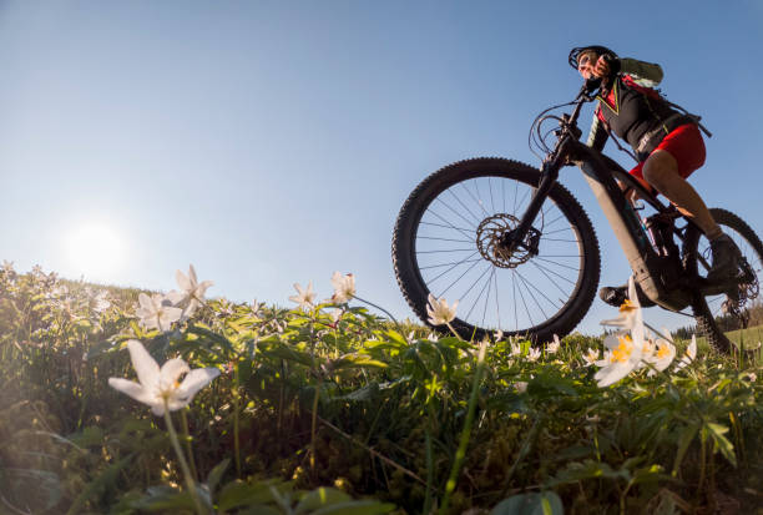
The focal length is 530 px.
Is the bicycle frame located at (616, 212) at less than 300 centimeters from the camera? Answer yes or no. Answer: Yes.
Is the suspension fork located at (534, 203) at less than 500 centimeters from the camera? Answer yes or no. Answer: Yes.
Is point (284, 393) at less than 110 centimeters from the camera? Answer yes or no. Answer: Yes.
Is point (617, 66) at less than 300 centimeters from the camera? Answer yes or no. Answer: Yes.
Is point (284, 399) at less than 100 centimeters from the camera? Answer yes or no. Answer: Yes.
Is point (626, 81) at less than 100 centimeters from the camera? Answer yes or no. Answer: No.
